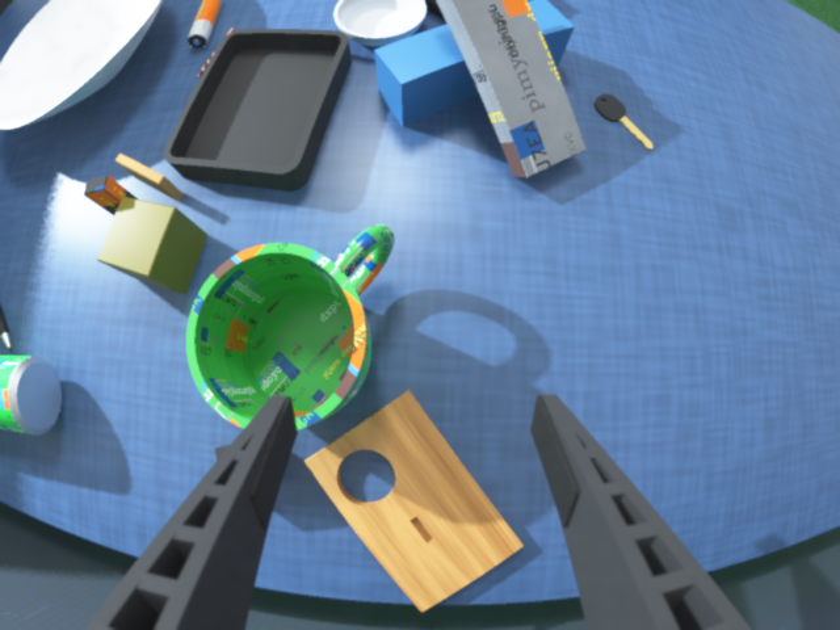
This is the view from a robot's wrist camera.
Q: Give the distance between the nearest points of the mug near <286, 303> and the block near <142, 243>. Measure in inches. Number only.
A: 2.0
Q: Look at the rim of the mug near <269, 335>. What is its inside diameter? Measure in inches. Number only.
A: 2.9
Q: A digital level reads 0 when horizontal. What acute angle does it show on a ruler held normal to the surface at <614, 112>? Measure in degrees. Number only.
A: 89
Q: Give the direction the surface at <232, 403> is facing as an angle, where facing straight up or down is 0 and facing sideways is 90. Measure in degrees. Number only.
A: 88
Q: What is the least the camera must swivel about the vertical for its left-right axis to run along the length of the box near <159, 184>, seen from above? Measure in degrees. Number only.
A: 28
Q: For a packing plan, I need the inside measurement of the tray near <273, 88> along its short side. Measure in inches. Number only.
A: 3.7
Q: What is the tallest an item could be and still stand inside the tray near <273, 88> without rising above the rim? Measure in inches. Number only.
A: 0.7
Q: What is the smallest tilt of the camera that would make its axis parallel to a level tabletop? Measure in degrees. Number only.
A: 79
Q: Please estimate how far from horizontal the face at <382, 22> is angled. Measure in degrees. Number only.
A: 0
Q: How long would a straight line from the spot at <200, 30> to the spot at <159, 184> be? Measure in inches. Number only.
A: 6.2
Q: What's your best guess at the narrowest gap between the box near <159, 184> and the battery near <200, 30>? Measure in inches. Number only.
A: 4.8
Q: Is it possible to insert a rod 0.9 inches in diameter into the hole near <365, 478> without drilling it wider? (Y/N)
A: Y
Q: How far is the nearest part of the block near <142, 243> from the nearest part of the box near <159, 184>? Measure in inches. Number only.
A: 0.7
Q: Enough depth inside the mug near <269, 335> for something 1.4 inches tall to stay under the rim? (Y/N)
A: Y
